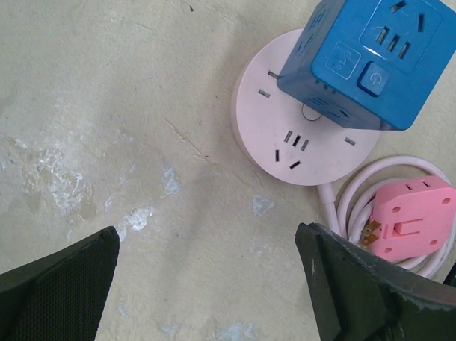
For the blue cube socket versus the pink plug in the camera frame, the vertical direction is up.
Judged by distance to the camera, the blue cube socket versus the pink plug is closer.
